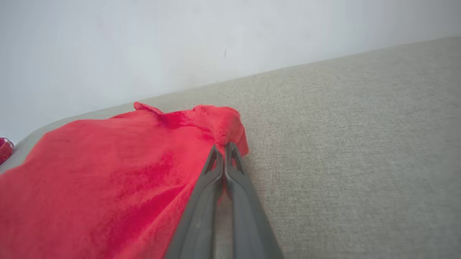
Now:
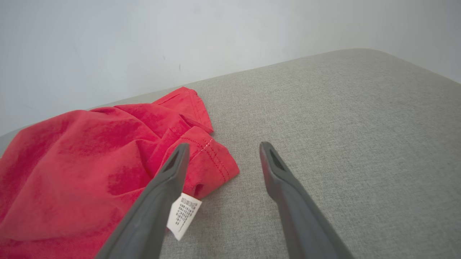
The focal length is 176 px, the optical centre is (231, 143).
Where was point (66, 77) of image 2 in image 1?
[98, 66]
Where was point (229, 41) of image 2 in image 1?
[296, 16]
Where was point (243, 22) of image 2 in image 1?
out of view
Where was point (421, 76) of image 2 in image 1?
out of view
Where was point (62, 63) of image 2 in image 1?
[92, 50]
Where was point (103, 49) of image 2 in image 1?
[136, 32]
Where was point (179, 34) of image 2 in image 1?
[228, 8]
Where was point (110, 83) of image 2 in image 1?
[144, 73]
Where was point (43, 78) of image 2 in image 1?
[75, 67]
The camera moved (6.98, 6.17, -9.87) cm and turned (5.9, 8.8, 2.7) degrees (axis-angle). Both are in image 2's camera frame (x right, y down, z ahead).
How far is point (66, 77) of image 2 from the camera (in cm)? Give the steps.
In image 1: (98, 66)
Lens distortion: too large to triangulate
Depth ≈ 54.7 cm
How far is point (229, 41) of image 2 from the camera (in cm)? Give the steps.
In image 1: (296, 16)
Lens distortion: small
With the camera's turn undone = (296, 16) rotated by (-5.9, -8.8, -2.7) degrees = (259, 44)
Parallax in x = 259 - 229 = 30 px
Pixels from centre = 259 - 231 = 28 px
Depth = (focal length × move right - pixels from centre × move ahead) / parallax = (176 × 6.98 - 28 × (-9.87)) / 30 = (1228.48 - (-276.36)) / 30 = 1504.84 / 30 = 50.2 cm
